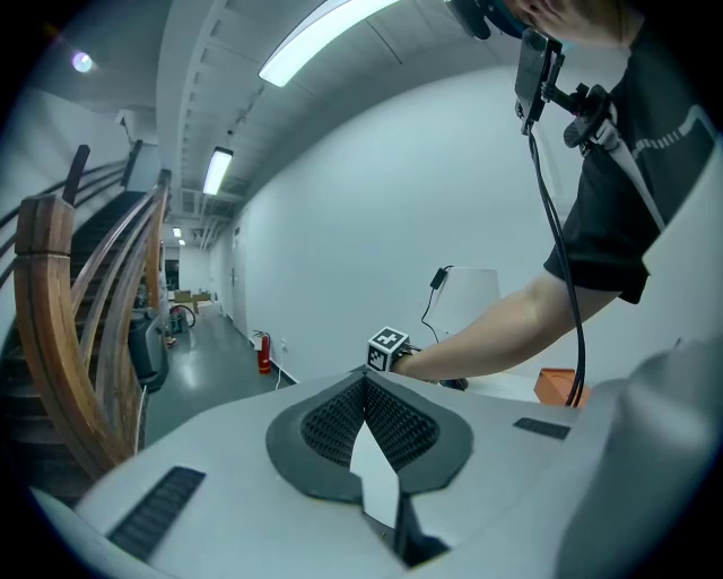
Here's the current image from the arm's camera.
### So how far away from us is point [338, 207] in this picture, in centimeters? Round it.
roughly 100 cm

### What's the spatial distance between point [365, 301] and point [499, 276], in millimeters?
roughly 635 mm

